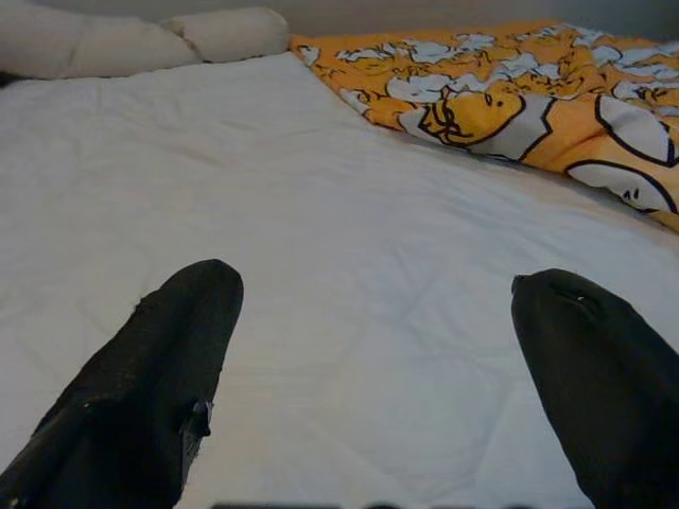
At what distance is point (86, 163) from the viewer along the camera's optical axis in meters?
0.626

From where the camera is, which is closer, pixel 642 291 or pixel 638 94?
pixel 642 291

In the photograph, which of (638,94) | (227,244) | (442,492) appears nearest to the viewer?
(442,492)

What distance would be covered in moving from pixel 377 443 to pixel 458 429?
0.057 meters

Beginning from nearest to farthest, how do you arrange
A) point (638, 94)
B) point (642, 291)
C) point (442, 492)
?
point (442, 492), point (642, 291), point (638, 94)

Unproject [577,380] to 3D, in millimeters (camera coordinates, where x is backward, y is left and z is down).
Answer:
(-75, -41, 22)

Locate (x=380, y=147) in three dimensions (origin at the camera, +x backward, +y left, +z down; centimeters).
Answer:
(-63.9, -5.4, -15.7)

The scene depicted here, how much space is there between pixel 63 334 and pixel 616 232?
53.5 cm

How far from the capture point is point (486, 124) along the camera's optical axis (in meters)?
0.557

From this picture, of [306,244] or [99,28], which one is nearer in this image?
[306,244]

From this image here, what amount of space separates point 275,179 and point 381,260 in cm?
21.8

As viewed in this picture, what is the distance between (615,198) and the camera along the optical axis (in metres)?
0.493

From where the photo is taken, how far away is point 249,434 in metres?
0.293

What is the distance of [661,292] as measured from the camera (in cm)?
38.1

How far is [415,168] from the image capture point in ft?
1.911

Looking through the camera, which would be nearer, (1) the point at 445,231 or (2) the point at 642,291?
(2) the point at 642,291

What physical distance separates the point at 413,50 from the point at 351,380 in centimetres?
96.4

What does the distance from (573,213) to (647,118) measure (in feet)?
0.430

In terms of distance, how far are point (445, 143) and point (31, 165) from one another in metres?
0.599

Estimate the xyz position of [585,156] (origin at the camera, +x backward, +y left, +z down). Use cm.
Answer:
(-48.5, -27.2, -11.0)

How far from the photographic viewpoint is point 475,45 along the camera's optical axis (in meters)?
1.095

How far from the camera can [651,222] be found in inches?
17.97

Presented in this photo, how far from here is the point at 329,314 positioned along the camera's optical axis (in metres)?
0.375
